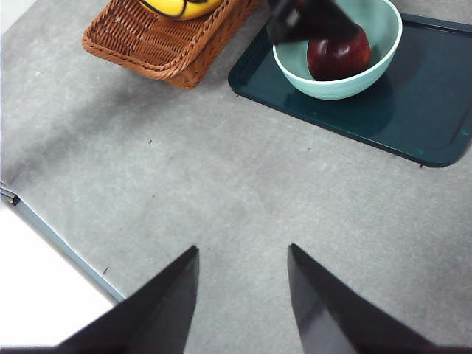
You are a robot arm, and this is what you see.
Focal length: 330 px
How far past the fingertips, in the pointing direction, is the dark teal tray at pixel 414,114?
8.5 inches
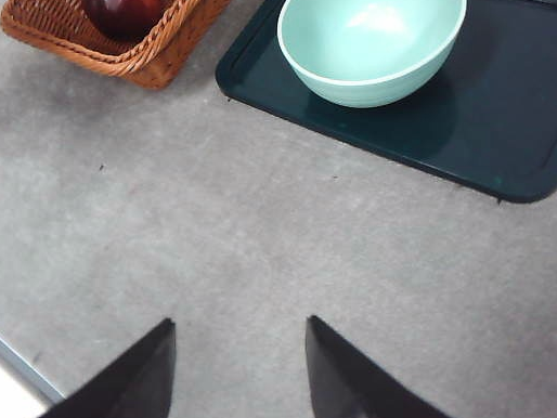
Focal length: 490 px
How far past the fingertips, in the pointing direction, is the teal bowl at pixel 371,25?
11.9 inches
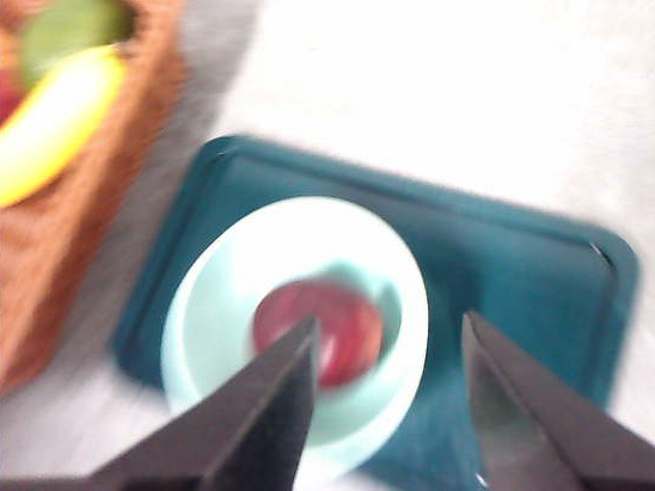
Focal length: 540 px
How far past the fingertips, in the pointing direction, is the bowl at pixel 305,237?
6.0 inches
